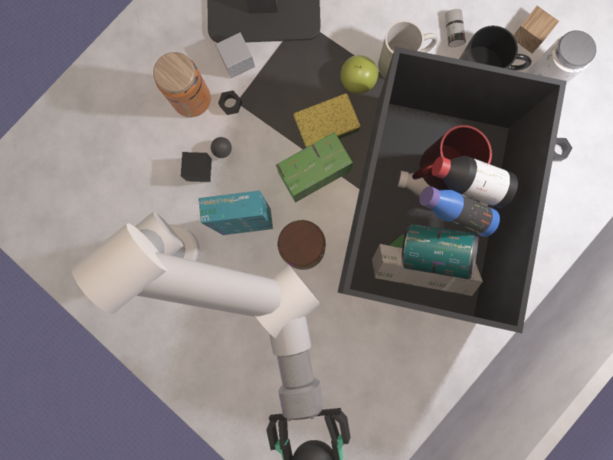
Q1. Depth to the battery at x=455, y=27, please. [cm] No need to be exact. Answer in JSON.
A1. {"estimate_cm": 101}

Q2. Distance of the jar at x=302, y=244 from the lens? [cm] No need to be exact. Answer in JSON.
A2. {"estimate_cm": 89}

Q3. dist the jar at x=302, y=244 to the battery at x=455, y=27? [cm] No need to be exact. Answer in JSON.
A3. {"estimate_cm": 51}

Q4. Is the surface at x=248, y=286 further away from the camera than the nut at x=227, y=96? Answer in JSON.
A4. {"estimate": false}

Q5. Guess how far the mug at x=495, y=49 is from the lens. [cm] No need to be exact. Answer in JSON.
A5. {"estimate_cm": 102}

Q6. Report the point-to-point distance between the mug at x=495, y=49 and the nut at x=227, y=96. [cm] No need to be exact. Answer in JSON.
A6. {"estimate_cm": 52}

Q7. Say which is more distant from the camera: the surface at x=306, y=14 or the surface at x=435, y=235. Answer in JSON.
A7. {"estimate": "surface at x=306, y=14"}

